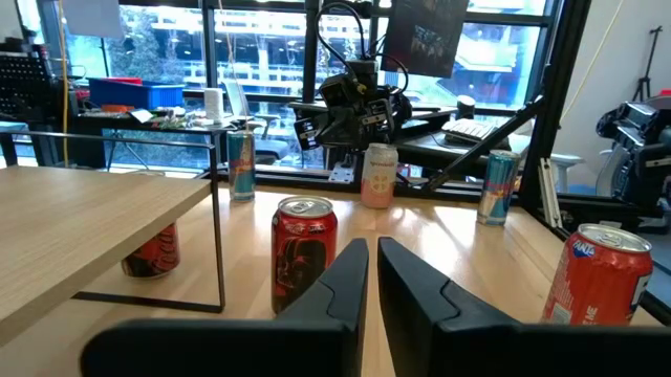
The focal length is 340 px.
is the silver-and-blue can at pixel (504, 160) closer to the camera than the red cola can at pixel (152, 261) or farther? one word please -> farther
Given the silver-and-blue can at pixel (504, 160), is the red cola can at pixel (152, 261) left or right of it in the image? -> left
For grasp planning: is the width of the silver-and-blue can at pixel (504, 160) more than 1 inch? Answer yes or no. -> yes
